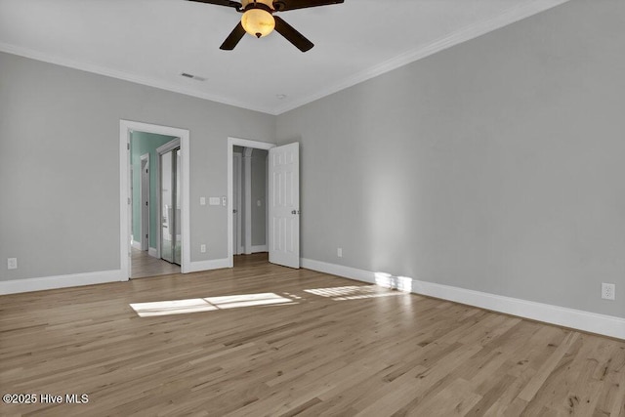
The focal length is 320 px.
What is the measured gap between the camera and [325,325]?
2.87 metres

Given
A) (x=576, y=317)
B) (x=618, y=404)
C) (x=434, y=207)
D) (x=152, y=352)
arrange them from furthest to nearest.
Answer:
1. (x=434, y=207)
2. (x=576, y=317)
3. (x=152, y=352)
4. (x=618, y=404)

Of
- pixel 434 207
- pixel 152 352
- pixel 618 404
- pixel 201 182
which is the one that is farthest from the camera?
pixel 201 182

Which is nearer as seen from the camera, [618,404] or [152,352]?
[618,404]

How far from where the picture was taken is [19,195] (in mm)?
3922

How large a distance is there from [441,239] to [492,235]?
551 millimetres

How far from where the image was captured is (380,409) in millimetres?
1668

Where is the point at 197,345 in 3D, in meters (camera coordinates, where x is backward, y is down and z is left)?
(-2.46, 1.03, 0.87)

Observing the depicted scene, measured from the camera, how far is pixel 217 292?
3994 millimetres

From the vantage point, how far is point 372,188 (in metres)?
4.52

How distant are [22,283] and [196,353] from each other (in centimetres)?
314

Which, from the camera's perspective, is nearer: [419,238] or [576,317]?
[576,317]

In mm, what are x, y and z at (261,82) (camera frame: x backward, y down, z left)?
(-4949, -1919, 781)

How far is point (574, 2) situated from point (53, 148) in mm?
5820

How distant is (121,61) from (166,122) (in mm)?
1022

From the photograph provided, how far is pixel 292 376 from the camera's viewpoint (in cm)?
200

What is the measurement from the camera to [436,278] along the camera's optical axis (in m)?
3.77

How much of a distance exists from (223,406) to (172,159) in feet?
17.9

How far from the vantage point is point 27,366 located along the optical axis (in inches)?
83.3

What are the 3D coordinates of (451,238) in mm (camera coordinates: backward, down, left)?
(-3641, 339, -1559)

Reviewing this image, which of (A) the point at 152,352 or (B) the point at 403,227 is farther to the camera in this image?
(B) the point at 403,227

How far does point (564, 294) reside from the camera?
286 cm

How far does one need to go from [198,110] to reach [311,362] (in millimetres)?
4548
